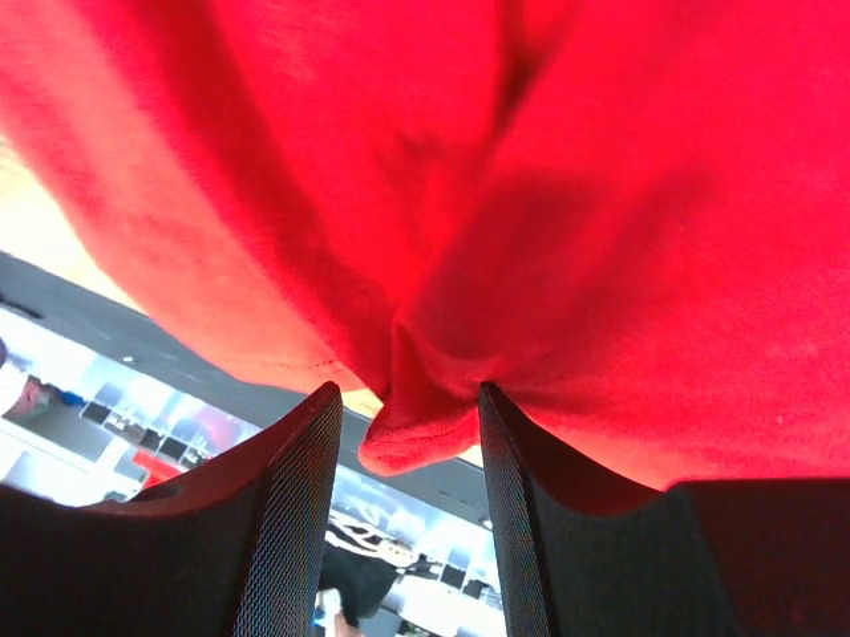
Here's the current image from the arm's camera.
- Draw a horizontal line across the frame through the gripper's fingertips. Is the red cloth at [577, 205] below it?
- no
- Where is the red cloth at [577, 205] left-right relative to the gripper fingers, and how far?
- right 3.3 cm
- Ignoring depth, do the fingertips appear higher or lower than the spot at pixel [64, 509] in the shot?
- higher
